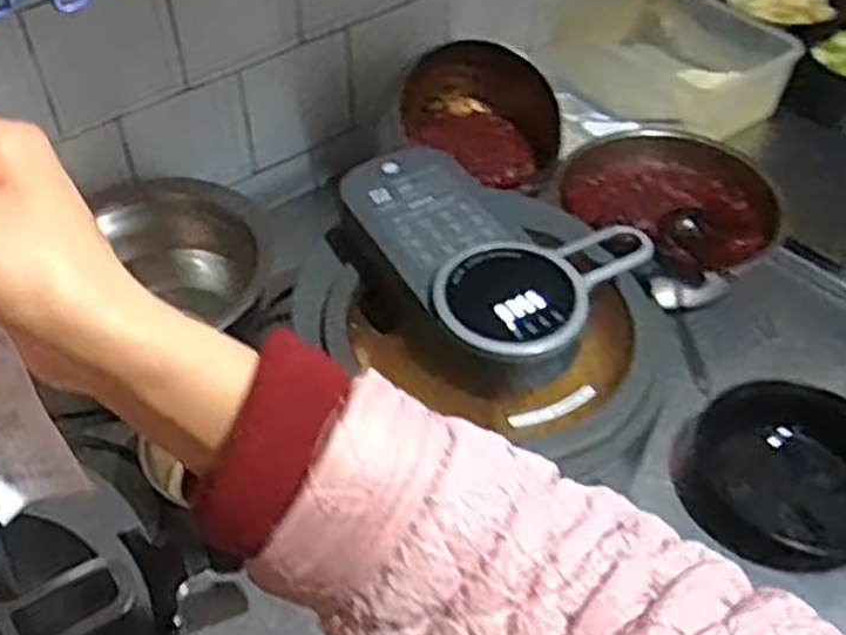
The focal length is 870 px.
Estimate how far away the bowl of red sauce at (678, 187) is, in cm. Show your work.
Edges: (570, 154), (778, 241)
Physical size ≈ 26.4 cm
Apparent size = √((778 - 570)² + (241 - 154)²) = 225 px
Distance = focal length × physical size / apparent size = 870 × 26.4 / 225 = 102.1 cm
